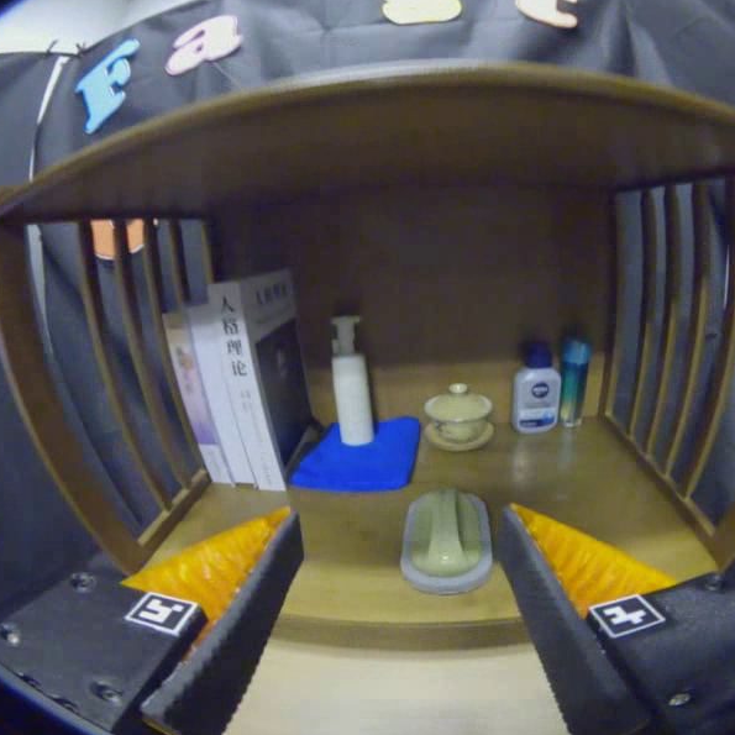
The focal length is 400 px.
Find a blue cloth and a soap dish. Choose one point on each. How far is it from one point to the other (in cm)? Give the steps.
Blue cloth: pixel (341, 468), depth ≈ 42.8 cm
Soap dish: pixel (429, 583), depth ≈ 25.9 cm
Gap across the image ≈ 10.8 cm
Depth gap = 42.8 − 25.9 = 16.9 cm
Total distance = √(gap across the image² + depth gap²) = √(10.8² + 16.9²) = 20.1 cm
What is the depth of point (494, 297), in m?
0.488
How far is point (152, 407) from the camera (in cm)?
34.4
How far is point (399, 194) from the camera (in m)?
0.444
